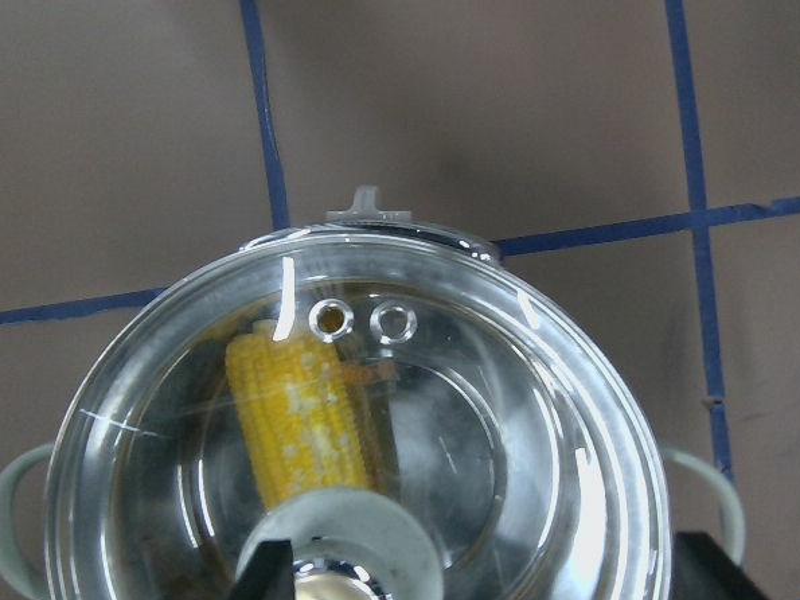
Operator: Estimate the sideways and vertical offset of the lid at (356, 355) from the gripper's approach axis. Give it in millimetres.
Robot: 49 millimetres left and 26 millimetres up.
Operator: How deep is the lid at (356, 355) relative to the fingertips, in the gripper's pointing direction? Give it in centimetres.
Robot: 14.5 centimetres.
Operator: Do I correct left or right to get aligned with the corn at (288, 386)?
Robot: Left.
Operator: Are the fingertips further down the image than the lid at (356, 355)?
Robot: Yes.
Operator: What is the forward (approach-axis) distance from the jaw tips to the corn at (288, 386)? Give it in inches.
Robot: 4.8 inches.
